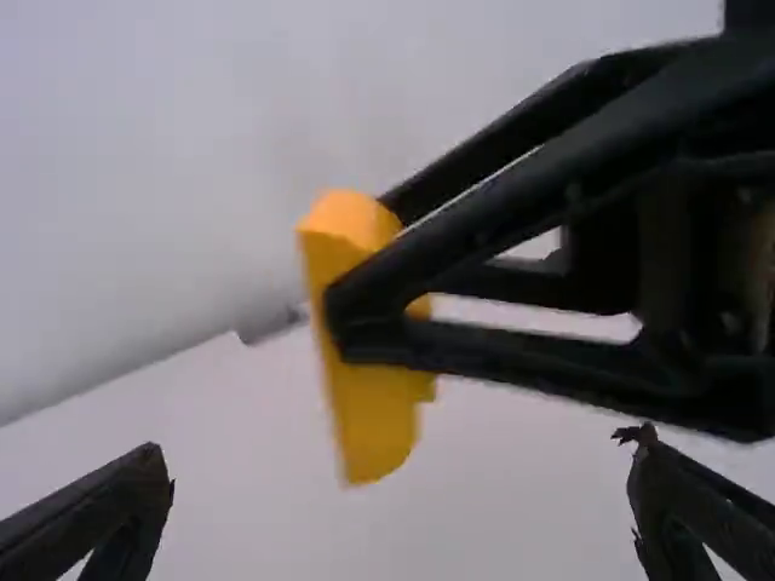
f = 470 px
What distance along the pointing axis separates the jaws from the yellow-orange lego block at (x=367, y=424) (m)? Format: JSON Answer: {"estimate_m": 0.008}
